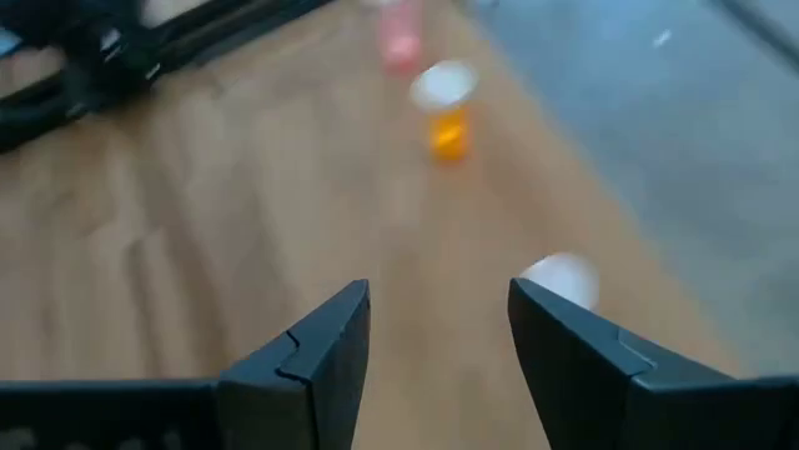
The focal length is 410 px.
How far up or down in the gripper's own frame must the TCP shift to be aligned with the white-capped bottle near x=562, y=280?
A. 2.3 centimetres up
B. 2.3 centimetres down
B.
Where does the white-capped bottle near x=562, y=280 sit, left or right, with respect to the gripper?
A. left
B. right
B.
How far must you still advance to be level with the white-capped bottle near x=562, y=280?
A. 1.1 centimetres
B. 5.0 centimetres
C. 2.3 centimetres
B.
